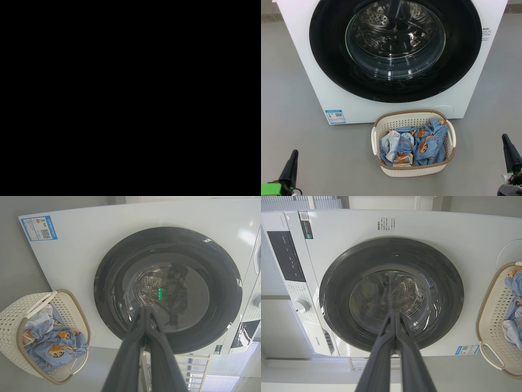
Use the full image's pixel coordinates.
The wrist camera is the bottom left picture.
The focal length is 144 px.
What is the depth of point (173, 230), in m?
0.340
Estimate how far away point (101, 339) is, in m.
0.639
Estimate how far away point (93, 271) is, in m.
0.459
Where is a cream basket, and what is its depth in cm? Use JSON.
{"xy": [5, 326], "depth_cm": 32.8}
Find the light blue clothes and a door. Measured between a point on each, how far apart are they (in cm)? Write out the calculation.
Light blue clothes: at (57, 346), depth ≈ 45.3 cm
Door: at (108, 279), depth ≈ 44.4 cm
Difference in the image plane ≈ 27.5 cm
Depth difference = 45.3 − 44.4 = 0.9 cm
Total distance = √(difference in the image plane² + depth difference²) = √(27.5² + 0.9²) = 27.5 cm
